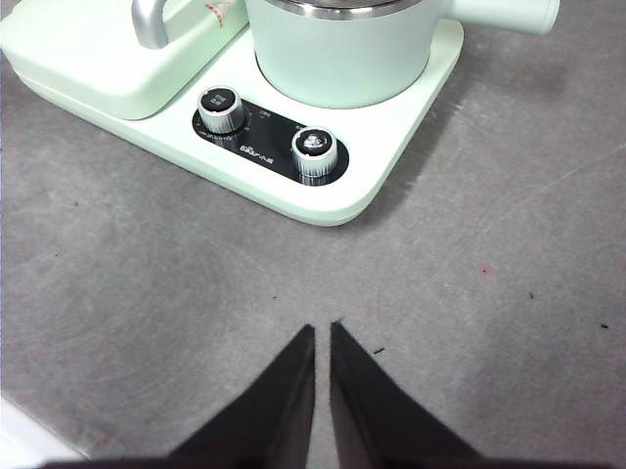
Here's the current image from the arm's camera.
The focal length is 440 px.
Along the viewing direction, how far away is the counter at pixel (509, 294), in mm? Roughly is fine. Around 335 mm
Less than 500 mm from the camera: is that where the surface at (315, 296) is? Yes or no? Yes
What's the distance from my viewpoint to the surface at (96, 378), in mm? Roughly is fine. Around 312 mm
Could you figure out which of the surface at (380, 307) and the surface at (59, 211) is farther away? The surface at (59, 211)
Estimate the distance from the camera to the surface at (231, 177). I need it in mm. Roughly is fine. Around 337 mm
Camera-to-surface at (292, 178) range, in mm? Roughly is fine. Around 325 mm
